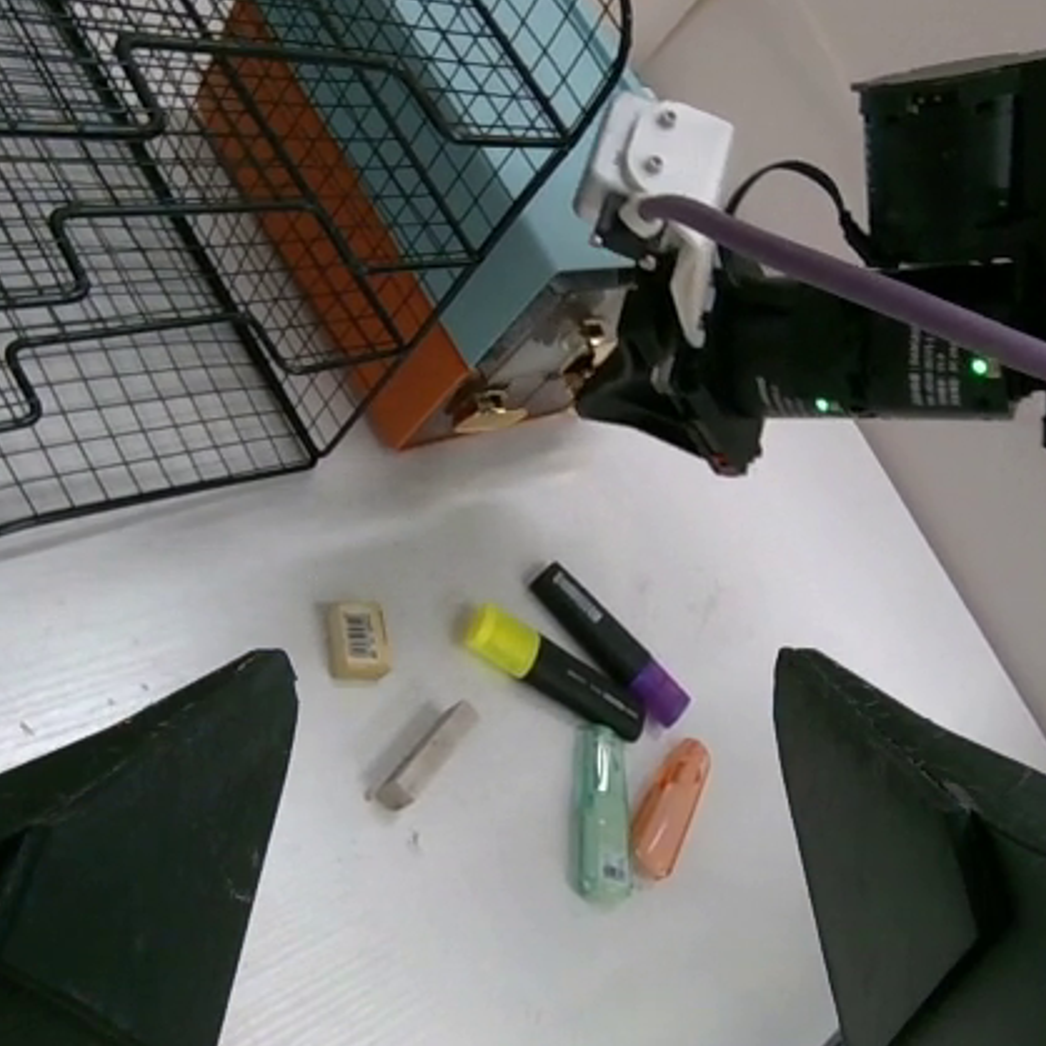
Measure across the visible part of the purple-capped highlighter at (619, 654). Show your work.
Real size ≈ 10.5 cm
Edges: (539, 574), (679, 714)
Size in pixels = √((679 - 539)² + (714 - 574)²) = 198 px
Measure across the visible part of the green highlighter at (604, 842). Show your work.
Real size ≈ 8.5 cm
Edges: (604, 729), (604, 904)
Size in pixels = 904 - 729 = 175 px
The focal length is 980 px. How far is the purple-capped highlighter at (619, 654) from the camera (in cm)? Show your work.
Depth = focal length · real size / size in pixels = 980 · 10.5 / 198 = 52.0 cm
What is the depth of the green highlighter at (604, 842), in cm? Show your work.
Depth = focal length · real size / size in pixels = 980 · 8.5 / 175 = 47.6 cm
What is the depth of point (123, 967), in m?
0.093
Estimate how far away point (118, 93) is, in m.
0.499
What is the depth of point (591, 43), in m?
0.526
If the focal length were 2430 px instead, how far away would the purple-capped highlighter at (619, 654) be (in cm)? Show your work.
Depth = focal length · real size / size in pixels = 2430 · 10.5 / 198 = 128.9 cm
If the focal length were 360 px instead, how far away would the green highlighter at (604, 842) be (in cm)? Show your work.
Depth = focal length · real size / size in pixels = 360 · 8.5 / 175 = 17.5 cm
